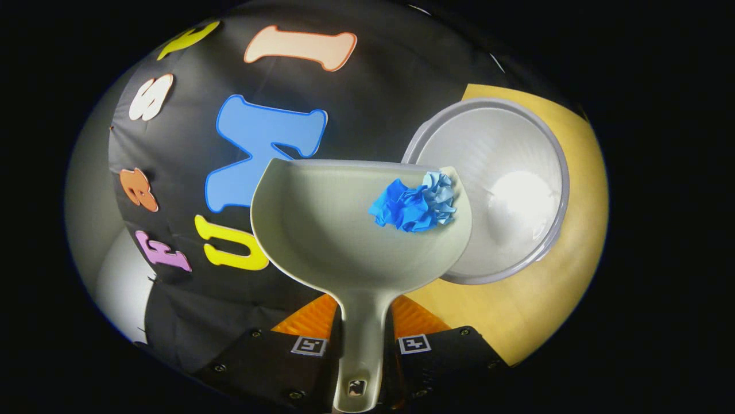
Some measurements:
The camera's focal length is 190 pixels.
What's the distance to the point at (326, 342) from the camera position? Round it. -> 7 cm
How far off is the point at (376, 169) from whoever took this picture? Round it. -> 19 cm
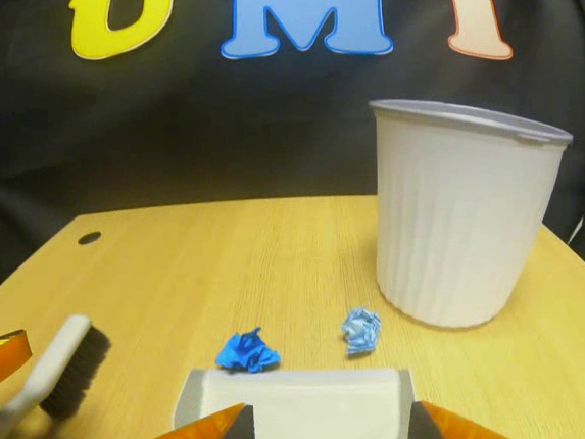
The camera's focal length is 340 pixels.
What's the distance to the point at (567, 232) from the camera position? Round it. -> 73 cm
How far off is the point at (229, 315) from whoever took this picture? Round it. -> 37 cm
